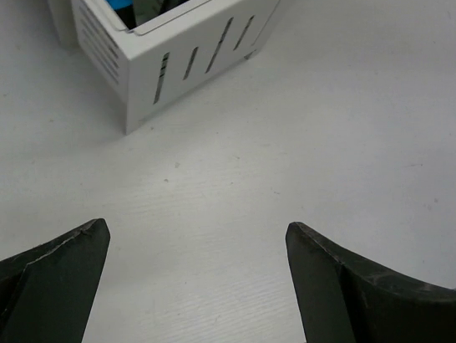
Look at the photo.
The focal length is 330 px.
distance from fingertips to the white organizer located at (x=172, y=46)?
14.1 cm

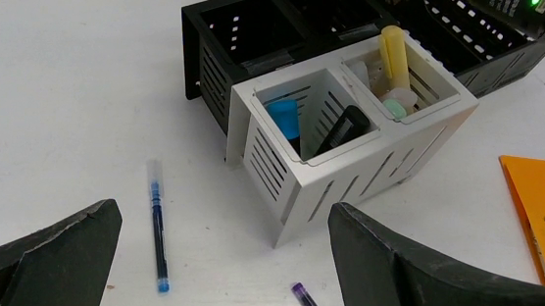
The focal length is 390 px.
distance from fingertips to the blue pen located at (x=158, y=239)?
24.1 cm

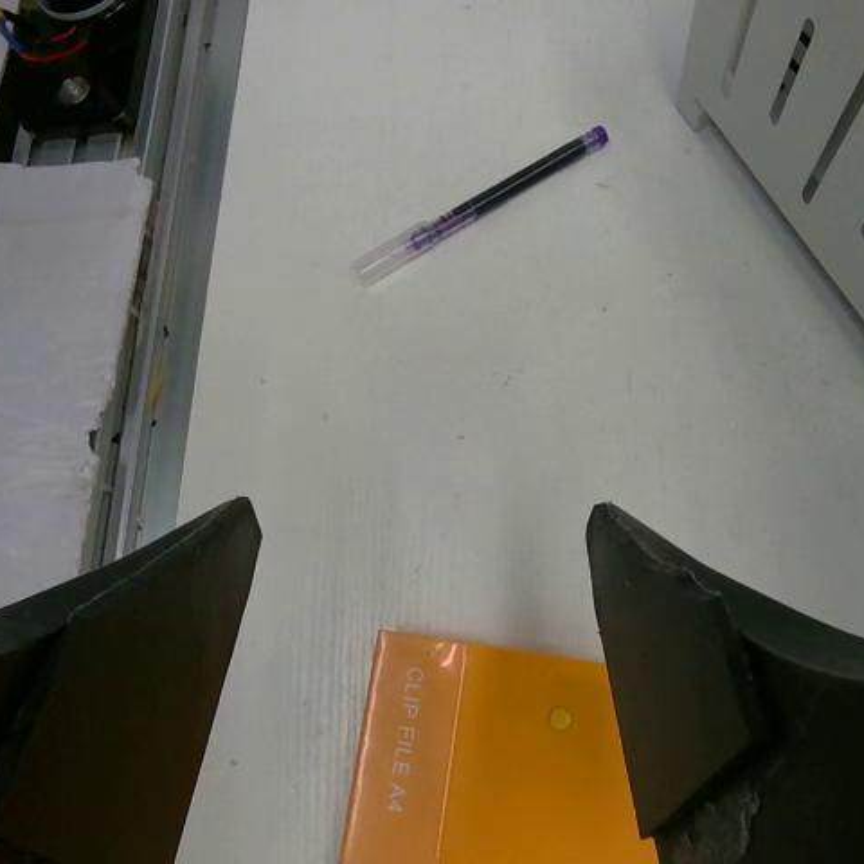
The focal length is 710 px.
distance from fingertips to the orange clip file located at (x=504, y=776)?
16.0 cm

